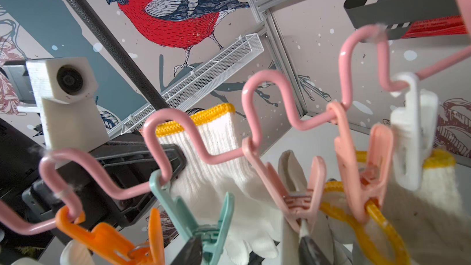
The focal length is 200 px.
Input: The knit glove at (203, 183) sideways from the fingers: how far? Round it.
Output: 4 centimeters left, approximately.
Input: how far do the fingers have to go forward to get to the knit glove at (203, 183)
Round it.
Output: 6 centimeters ahead.
